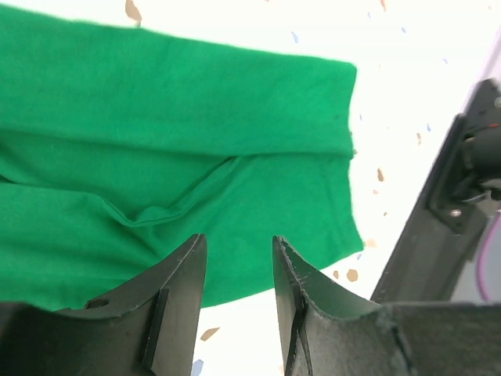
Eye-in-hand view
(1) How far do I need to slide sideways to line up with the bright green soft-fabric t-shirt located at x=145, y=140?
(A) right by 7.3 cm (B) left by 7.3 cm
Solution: B
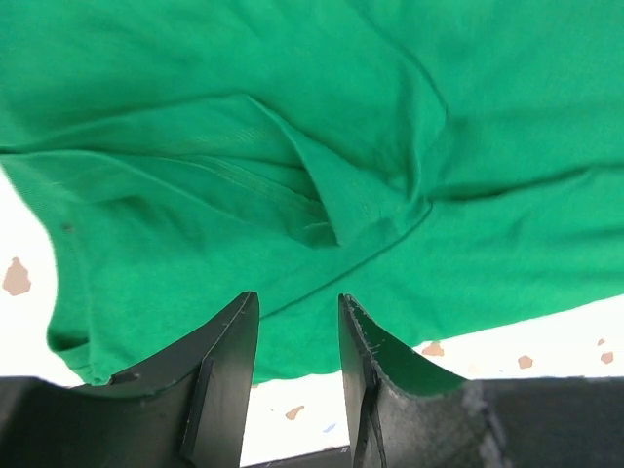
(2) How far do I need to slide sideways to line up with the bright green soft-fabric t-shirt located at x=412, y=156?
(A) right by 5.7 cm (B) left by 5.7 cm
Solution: A
